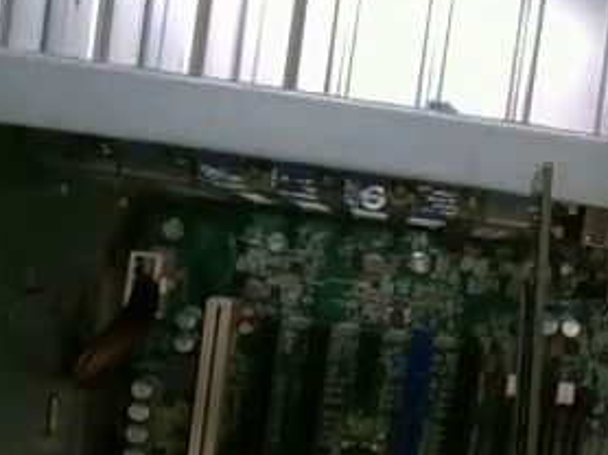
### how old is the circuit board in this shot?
Can't tell from a photo.

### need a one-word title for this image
Electronics

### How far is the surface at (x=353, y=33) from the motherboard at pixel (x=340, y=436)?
Around 17.0 cm.

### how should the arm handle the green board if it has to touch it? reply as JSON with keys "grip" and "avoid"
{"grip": "hold lightly by the bare edges", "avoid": "pressing on components or slots, static discharge"}

